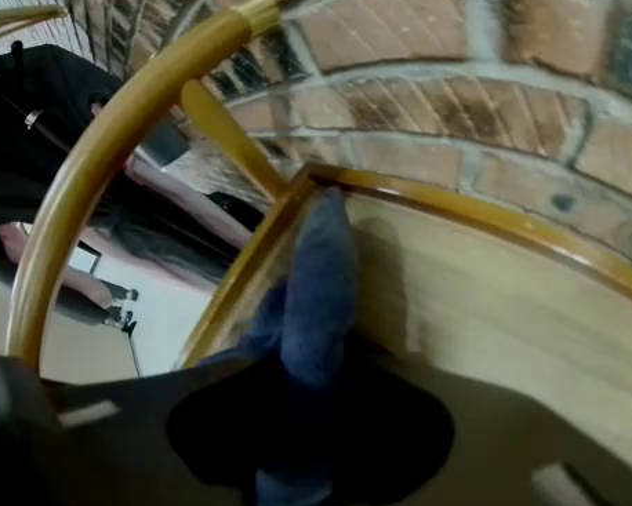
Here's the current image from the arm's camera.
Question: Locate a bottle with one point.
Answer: I can't find the bottle in this picture.

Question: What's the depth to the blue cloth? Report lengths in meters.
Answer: Depth: 0.09 metres.

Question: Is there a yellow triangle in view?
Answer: No.

